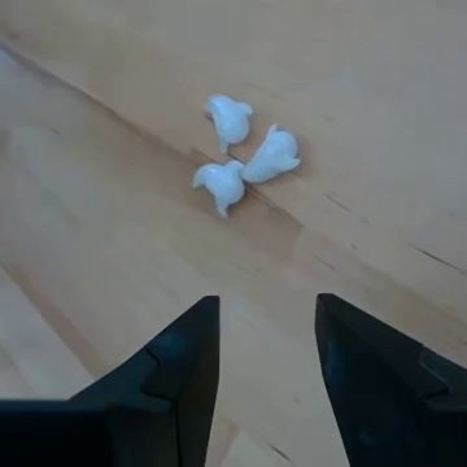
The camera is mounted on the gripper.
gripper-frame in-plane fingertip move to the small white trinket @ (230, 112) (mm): 11 left / 42 up
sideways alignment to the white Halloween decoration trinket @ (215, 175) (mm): 17 left
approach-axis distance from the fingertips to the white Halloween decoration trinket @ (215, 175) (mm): 89
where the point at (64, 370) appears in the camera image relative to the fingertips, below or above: below
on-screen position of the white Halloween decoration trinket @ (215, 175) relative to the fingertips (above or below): above
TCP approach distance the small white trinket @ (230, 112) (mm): 97
